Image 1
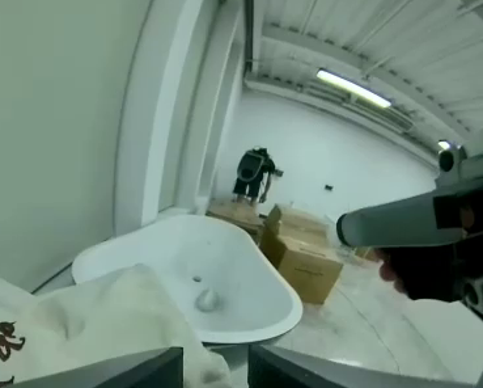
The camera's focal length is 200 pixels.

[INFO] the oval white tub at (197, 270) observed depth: 1.34 m
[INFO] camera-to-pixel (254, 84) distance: 3.69 m
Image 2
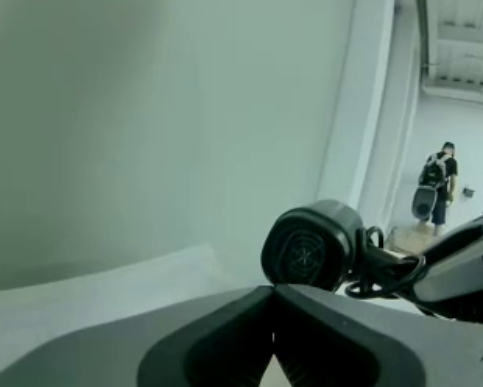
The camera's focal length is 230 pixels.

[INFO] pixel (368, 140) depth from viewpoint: 1.04 m
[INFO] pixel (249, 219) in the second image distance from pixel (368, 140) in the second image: 0.74 m
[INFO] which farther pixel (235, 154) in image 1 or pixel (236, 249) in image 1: pixel (235, 154) in image 1
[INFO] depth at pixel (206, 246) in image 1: 1.43 m
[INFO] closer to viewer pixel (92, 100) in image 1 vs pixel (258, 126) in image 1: pixel (92, 100) in image 1
